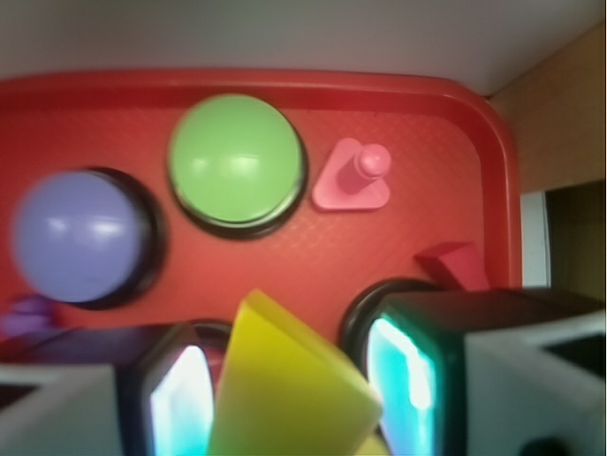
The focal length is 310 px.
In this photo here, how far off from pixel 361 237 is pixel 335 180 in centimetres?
4.1

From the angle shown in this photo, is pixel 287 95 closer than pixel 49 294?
No

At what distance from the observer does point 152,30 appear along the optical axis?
15.0cm

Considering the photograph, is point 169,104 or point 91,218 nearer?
point 91,218

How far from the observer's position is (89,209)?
15.8 centimetres

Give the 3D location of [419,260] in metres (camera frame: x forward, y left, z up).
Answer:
(0.198, -0.084, -0.018)

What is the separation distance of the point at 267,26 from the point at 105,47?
88 millimetres

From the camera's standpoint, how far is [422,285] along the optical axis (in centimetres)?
19.1

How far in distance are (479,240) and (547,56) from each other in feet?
0.39

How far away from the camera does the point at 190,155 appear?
6.25 inches

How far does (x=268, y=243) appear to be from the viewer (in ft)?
0.63

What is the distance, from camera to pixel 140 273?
0.17 meters

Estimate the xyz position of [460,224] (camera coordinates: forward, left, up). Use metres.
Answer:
(0.206, -0.115, 0.005)

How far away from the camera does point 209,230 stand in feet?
0.59

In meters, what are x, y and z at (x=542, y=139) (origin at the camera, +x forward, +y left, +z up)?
(0.180, -0.157, 0.058)

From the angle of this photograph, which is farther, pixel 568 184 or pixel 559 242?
pixel 559 242

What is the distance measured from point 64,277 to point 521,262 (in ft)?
0.89

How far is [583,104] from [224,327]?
0.23 metres

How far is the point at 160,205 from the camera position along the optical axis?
0.19 m

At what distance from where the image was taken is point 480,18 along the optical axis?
0.14 m

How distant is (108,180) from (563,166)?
0.26 metres
